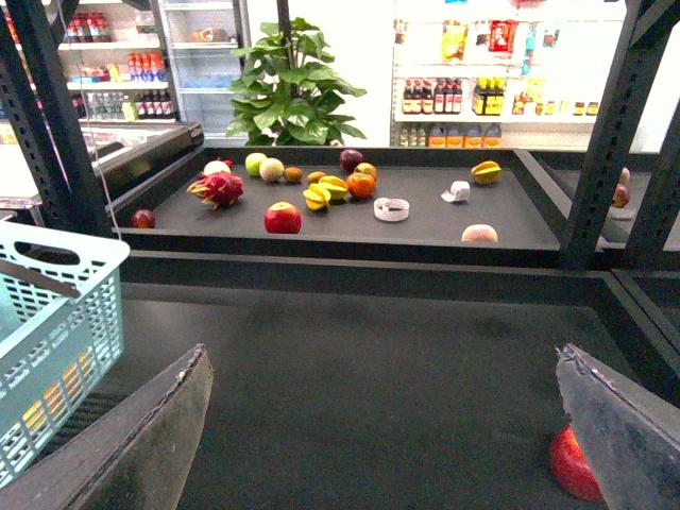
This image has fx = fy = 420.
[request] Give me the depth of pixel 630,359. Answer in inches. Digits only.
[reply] 26.5
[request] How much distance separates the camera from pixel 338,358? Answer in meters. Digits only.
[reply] 0.703
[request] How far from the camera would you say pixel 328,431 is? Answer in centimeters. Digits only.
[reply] 58.3
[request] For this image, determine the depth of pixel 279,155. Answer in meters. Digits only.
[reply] 1.610
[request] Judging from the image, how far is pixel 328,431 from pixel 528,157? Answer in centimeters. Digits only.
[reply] 120.8
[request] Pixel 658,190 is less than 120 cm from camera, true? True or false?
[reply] True.
